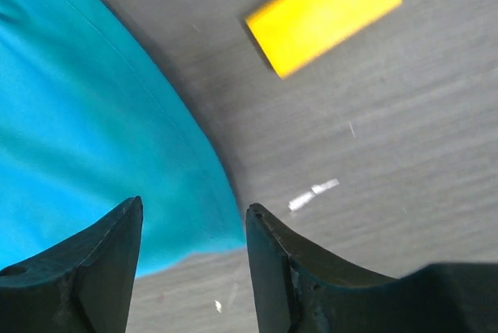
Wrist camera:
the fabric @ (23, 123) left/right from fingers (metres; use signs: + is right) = -0.08
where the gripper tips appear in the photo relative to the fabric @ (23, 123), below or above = below
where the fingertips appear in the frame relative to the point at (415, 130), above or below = below
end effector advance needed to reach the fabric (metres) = 0.04
